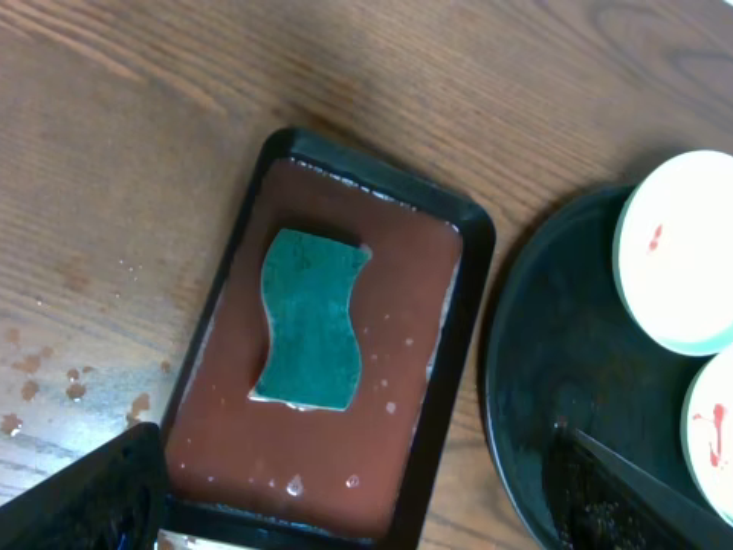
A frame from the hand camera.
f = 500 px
What depth would a depth sensor at the camera report for the spot at (519, 153) in meters?
=> 0.446 meters
What distance is there between the spot at (585, 335) and the spot at (684, 317) in meters?
=> 0.110 meters
Straight-line distance, the spot at (432, 177) to the spot at (448, 116) in meters?
=> 0.057 meters
